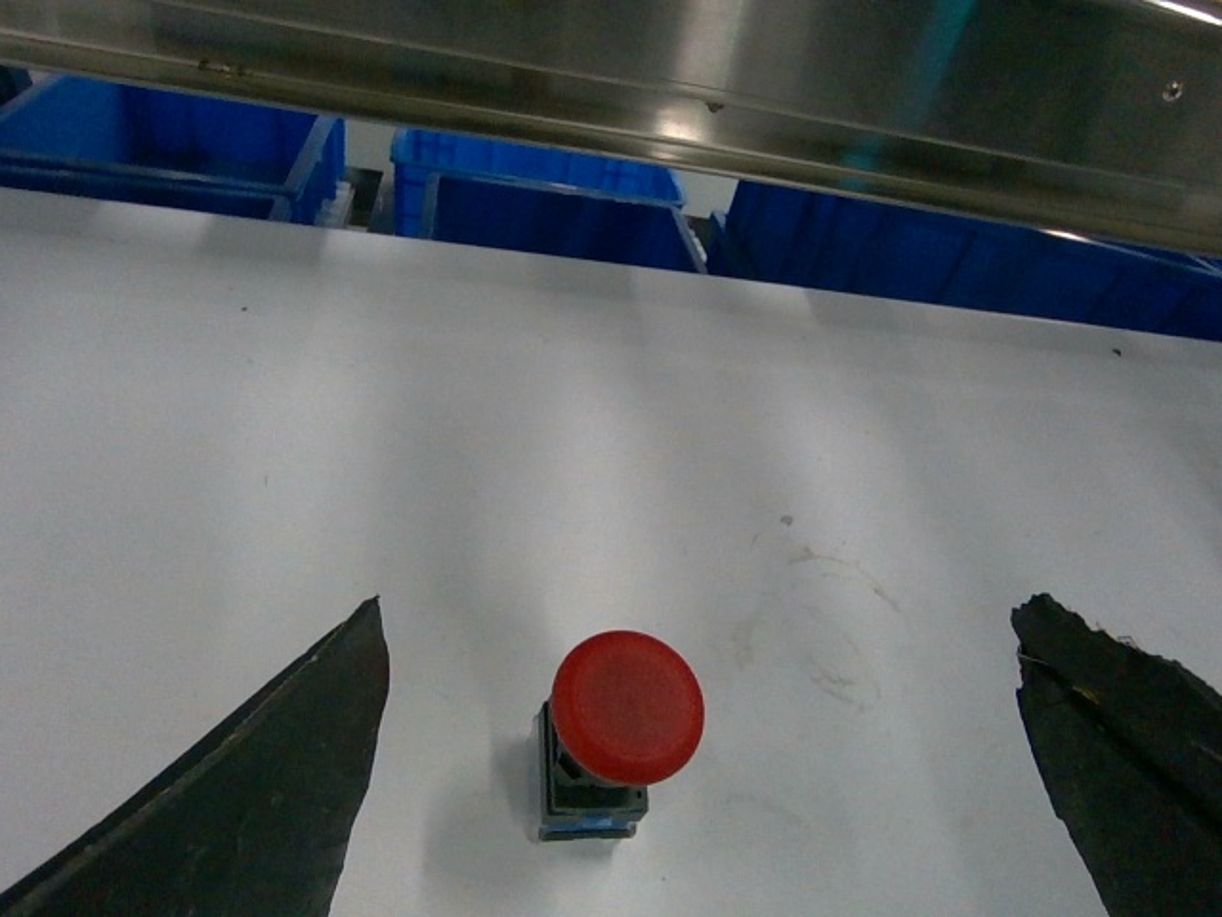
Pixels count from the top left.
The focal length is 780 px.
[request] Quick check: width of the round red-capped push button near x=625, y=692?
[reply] 3.7 centimeters.
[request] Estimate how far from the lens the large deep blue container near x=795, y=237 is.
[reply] 81.3 centimeters.
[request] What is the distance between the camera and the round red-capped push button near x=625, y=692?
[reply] 18.9 centimeters.
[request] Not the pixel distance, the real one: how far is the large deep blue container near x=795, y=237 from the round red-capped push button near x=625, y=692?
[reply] 71.6 centimeters.
